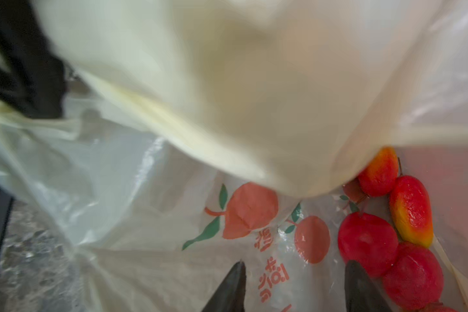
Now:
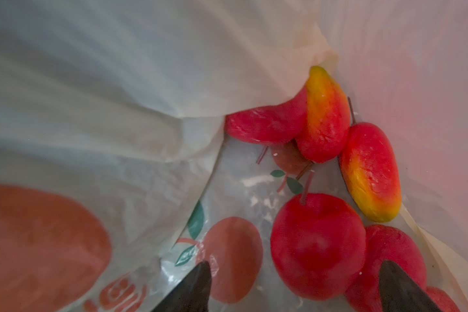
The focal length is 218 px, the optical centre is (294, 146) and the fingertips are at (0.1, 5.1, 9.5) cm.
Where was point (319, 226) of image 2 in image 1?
[369, 230]
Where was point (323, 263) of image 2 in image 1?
[369, 251]
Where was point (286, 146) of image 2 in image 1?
[352, 181]
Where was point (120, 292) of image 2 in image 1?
[267, 234]
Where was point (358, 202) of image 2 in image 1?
[399, 230]
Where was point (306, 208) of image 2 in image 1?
[362, 219]
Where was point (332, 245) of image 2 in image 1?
[376, 242]
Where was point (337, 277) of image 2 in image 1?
[376, 262]
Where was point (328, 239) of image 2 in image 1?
[374, 238]
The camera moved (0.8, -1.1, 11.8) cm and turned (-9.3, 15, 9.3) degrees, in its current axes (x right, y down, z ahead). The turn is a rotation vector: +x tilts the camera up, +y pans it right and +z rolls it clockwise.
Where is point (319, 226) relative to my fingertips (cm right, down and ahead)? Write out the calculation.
Match in image 1: (369, 230)
Lens distortion: small, but non-square pixels can throw off triangulation
Estimated depth: about 13.3 cm
Right of the camera: about 1.5 cm
Down from the camera: about 4.6 cm
From the fingertips = (right, down, depth) - fingertips = (1.5, 4.6, 13.3) - (0.1, 5.1, 9.5) = (1.4, -0.5, 3.8) cm
Would the fingertips close on that exact spot? no
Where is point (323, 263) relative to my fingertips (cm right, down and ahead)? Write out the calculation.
Match in image 1: (369, 251)
Lens distortion: small
Corrected for the turn = (369, 251) rotated by (9.3, -15, -9.3) degrees = (318, 198)
Shift in y = 198 - 263 = -65 px
Pixels from centre = 198 - 146 = 52 px
Depth = (focal length * move down - pixels from centre * move ahead) / shift = (218 * (-1.1) - 52 * 11.8) / (-65) = (-239.8 - 613.6) / (-65) = -853.4 / (-65) = 13.1 cm
Right of the camera: about 1.7 cm
Down from the camera: about 6.6 cm
From the fingertips = (right, down, depth) - fingertips = (1.7, 6.6, 13.1) - (0.1, 5.1, 9.5) = (1.6, 1.5, 3.6) cm
Would the fingertips close on that exact spot? no
